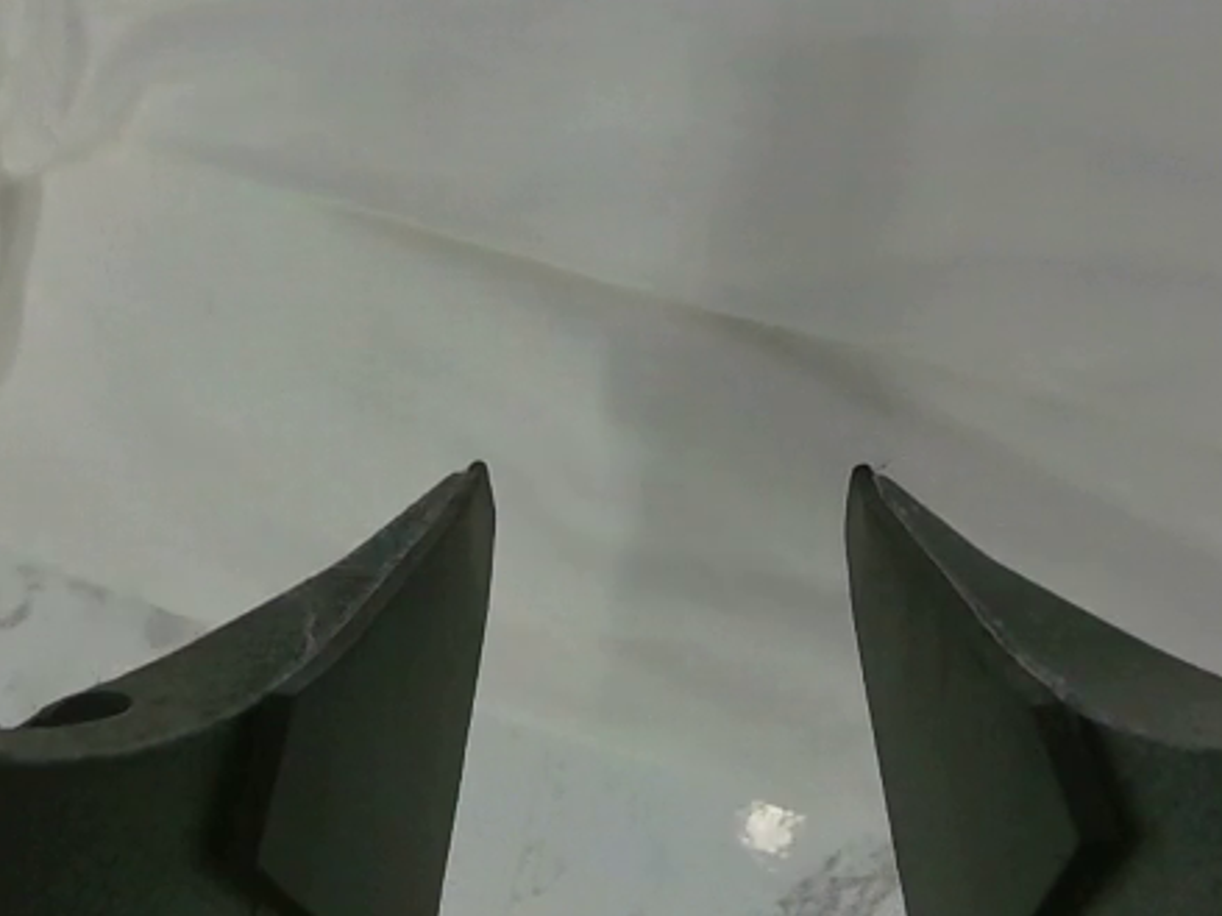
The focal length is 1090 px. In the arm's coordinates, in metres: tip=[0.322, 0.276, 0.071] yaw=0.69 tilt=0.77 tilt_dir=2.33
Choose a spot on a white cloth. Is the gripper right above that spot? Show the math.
White cloth: pixel (669, 98)
Where the gripper would land: (688, 431)
Gap right in the picture ≈ -0.003 m
Gap up in the picture ≈ 0.061 m
Picture right, in the arm's axes = (cos(yaw), sin(yaw)) = (cos(0.69), sin(0.69)) = (0.771, 0.637)
Picture up, in the arm's axes = (-sin(yaw), cos(yaw)) = (-0.637, 0.771)
Move = gap right × picture right + gap up × picture up = -0.003 × (0.771, 0.637) + 0.061 × (-0.637, 0.771) = (-0.041, 0.045) m
Target = tip + move = (0.322, 0.276) + (-0.041, 0.045) = (0.281, 0.321) m
Length of the move = √((-0.041)² + 0.045²) = 0.061 m
Lined up (within 0.02 m)? 0.061 ≥ 0.02, so no
